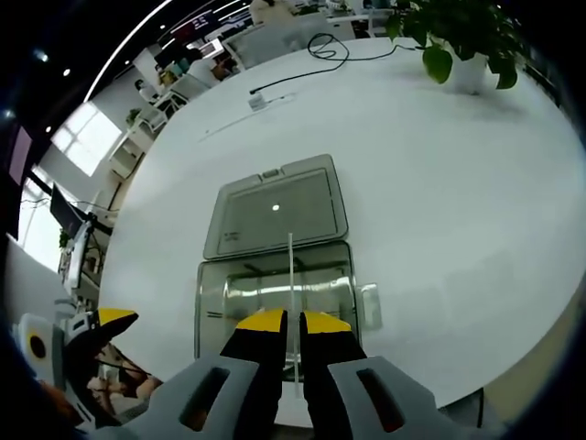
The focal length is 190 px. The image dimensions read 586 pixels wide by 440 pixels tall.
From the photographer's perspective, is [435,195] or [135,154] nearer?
[435,195]

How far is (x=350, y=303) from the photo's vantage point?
0.171 metres

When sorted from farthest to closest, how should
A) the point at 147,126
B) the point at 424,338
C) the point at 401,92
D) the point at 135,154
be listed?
1. the point at 135,154
2. the point at 147,126
3. the point at 401,92
4. the point at 424,338

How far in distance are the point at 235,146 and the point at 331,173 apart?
0.835 ft

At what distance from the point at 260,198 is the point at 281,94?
1.171ft

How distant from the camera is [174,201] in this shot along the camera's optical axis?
371mm

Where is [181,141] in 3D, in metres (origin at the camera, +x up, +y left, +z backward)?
(0.280, 0.383, -0.538)

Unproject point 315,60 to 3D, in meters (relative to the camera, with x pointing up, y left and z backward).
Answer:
(0.589, -0.078, -0.513)

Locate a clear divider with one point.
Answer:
(291, 275)

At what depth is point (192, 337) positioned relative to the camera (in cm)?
21.0

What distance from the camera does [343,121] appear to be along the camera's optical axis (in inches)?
11.62

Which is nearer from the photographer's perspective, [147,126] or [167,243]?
[167,243]

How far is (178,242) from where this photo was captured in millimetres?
304

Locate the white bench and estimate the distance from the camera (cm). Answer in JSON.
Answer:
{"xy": [439, 183], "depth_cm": 18.9}

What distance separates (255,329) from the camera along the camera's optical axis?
0.082 m

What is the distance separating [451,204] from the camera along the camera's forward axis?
6.81 inches

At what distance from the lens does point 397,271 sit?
0.558 ft

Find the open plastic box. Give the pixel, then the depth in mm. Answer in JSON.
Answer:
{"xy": [220, 275], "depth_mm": 222}

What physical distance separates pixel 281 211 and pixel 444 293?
0.662 ft

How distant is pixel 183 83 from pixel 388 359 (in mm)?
2244
